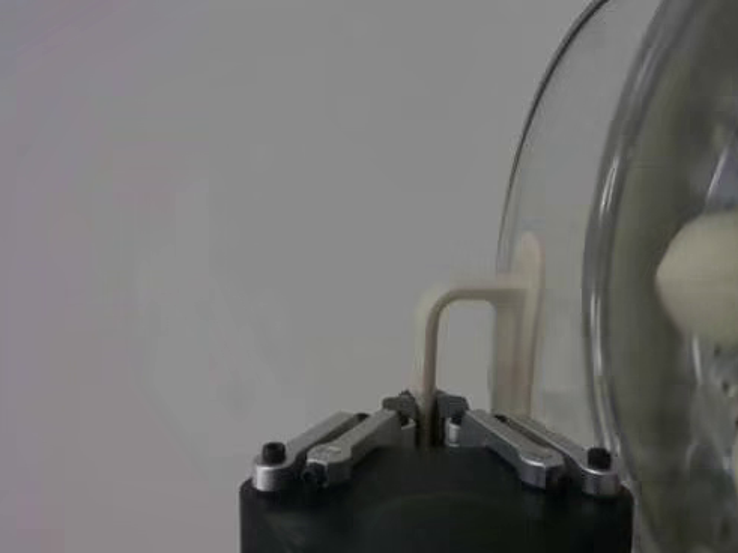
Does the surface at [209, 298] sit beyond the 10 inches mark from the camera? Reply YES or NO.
YES
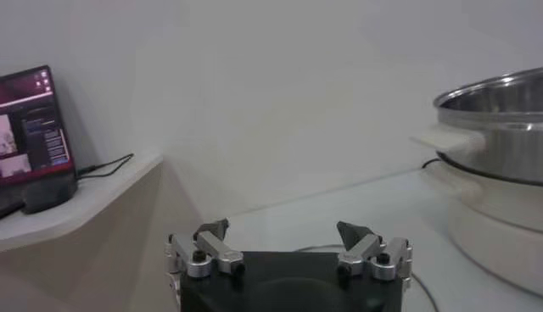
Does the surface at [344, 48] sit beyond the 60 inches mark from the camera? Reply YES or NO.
NO
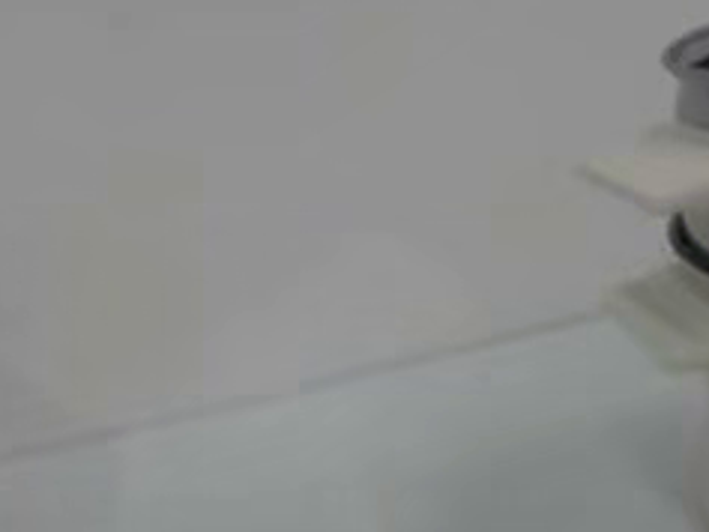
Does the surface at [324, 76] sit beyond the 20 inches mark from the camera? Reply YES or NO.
YES
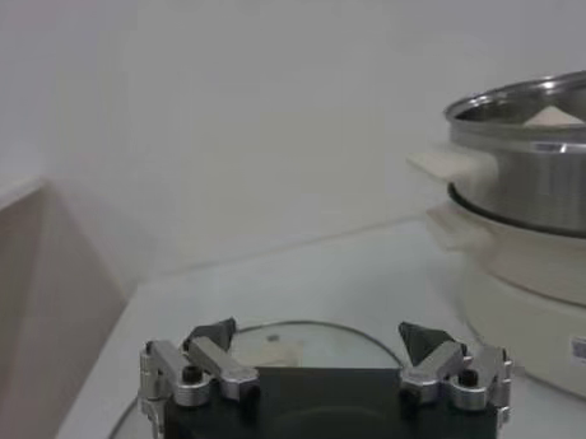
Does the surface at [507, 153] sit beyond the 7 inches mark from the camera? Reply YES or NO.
YES
